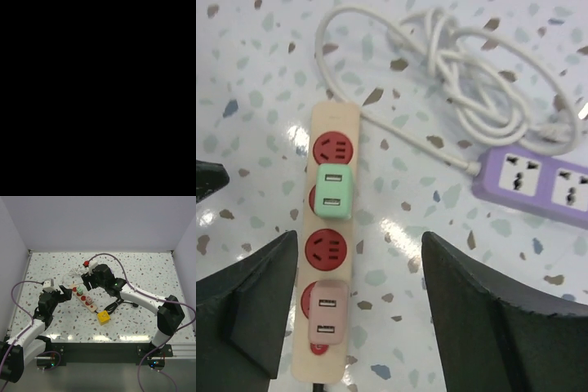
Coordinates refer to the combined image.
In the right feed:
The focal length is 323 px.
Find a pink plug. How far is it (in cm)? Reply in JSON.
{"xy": [323, 313], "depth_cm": 22.7}
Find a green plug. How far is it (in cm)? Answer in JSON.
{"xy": [335, 190], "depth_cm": 23.6}
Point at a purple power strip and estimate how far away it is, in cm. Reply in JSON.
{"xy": [551, 181], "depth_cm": 28.9}
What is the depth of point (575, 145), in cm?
25.7
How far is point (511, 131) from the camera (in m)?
0.290
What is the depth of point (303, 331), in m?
0.272
